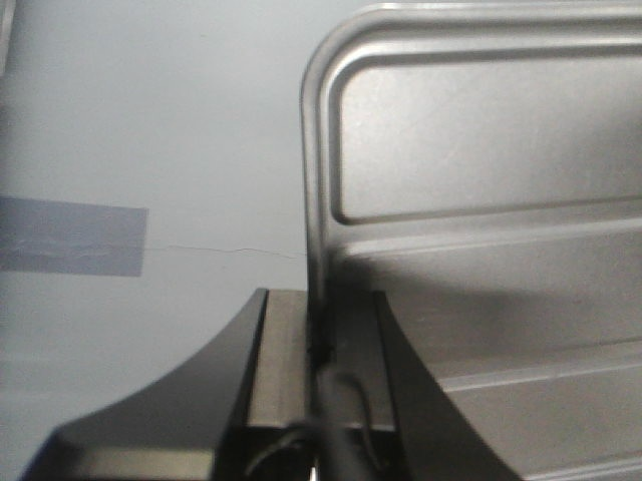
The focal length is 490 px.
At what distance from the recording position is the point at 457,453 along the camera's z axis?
0.06m

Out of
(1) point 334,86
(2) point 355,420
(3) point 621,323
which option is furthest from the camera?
(3) point 621,323

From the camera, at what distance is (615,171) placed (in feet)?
0.41

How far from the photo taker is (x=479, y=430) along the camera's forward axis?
0.465ft

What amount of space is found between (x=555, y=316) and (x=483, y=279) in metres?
0.03

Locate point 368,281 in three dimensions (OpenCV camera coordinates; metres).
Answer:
(0.014, 0.015, 0.119)

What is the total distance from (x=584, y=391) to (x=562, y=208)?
5.8 cm

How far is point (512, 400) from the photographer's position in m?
0.14

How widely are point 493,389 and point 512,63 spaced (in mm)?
87

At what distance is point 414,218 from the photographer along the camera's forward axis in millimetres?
119

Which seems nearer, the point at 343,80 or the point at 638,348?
the point at 343,80

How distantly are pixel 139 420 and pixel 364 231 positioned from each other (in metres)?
0.07

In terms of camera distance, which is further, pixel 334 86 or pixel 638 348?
pixel 638 348

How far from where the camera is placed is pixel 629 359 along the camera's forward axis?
5.68 inches

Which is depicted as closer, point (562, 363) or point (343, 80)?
point (343, 80)

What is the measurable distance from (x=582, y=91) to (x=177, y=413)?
0.11 m

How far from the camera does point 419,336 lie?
13.0 cm

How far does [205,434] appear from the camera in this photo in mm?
60

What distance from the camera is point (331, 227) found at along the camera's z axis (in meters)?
0.12

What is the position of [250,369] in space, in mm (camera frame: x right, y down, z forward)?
(-10, 26, 84)

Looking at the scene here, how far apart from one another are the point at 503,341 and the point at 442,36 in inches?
3.20

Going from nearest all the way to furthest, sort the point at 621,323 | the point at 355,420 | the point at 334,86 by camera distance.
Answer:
1. the point at 355,420
2. the point at 334,86
3. the point at 621,323

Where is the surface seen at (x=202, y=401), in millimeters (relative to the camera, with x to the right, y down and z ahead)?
(-15, 26, 69)
